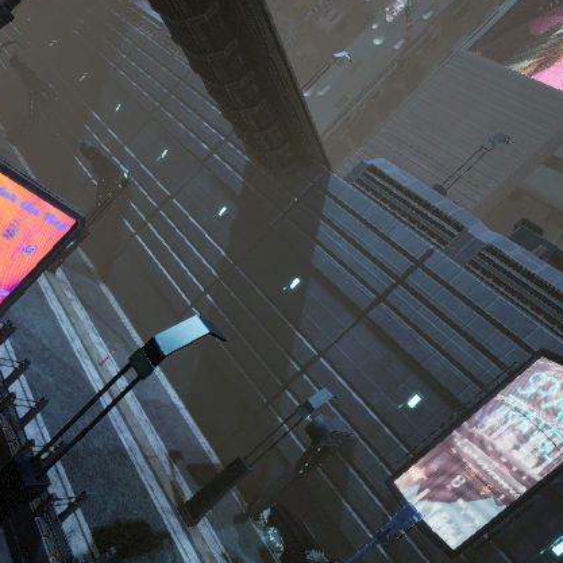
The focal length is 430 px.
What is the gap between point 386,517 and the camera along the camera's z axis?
14662 millimetres

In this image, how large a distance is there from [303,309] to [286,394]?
3.62 metres

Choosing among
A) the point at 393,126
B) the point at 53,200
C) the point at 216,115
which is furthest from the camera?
the point at 393,126

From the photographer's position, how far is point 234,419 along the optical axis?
17.7 meters

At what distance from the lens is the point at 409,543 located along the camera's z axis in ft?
46.6

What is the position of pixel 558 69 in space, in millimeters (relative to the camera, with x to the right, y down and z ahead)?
(28928, -22357, 51995)

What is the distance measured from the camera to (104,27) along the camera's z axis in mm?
30828

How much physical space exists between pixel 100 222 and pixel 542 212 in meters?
28.3

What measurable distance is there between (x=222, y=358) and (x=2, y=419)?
433 inches

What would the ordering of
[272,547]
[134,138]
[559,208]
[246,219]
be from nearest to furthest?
[272,547]
[246,219]
[134,138]
[559,208]

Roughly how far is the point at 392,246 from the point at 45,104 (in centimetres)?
2659

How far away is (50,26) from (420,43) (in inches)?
1184

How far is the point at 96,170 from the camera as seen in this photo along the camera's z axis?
22.5m

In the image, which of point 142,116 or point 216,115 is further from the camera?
point 142,116

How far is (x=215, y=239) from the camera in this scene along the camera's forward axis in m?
21.5

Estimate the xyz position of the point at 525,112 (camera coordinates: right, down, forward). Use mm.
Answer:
(15077, -10496, 30276)

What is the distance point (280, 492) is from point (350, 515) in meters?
2.54

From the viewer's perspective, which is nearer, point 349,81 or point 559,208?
point 559,208

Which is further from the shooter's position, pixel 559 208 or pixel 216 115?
pixel 559 208

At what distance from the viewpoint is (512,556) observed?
13.7 meters

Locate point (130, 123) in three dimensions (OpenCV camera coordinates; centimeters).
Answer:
(-954, -982, 2656)

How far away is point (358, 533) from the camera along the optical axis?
1473 centimetres

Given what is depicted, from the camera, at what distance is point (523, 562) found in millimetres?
13430
